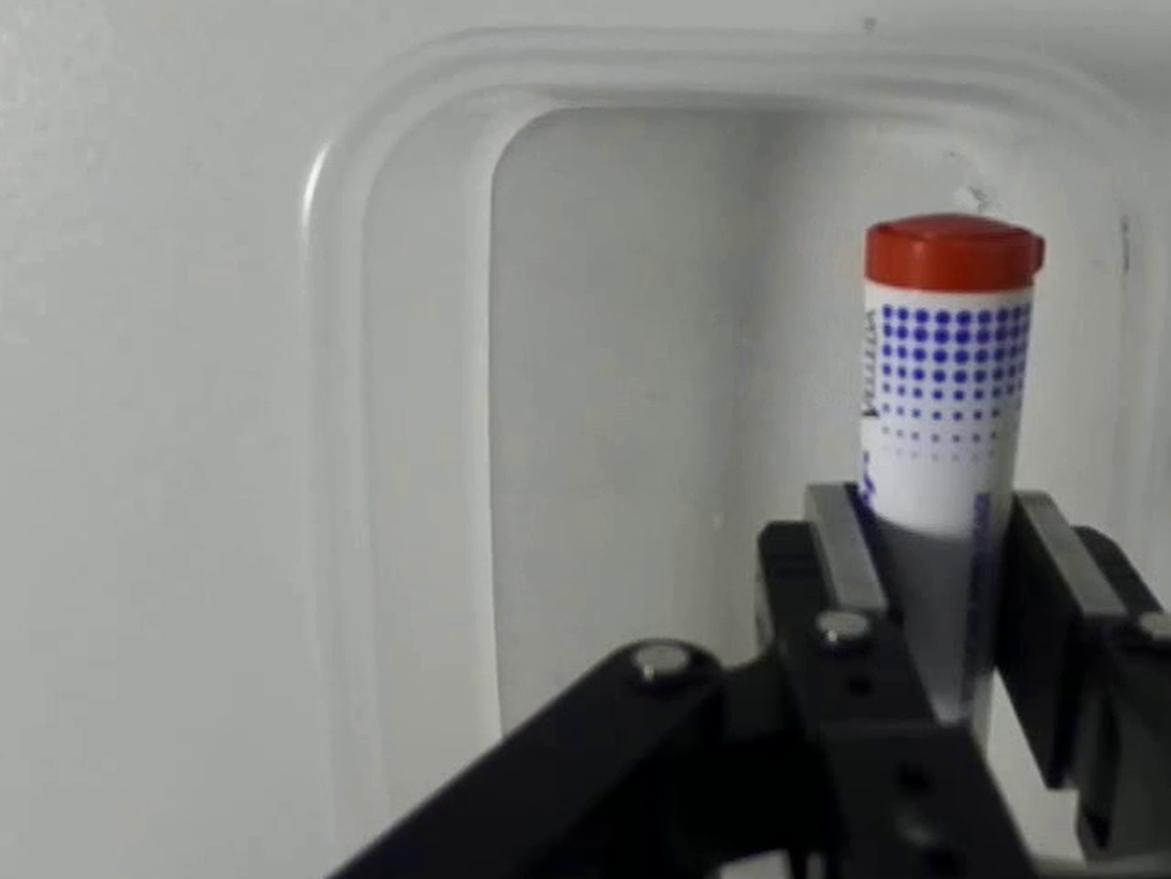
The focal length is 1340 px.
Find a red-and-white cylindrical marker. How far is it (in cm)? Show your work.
Position in the image: (950, 262)
Edges: (861, 455), (1012, 474)
Span in pixels = √((1012 − 861)² + (474 − 455)²) = 152 px
Physical span ≈ 1.8 cm
Distance from the camera = focal length × physical span ÷ span in pixels = 1340 × 1.8 ÷ 152 = 15.9 cm
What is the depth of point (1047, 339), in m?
0.23
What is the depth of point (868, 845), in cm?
9.4
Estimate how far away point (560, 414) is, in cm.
23.3
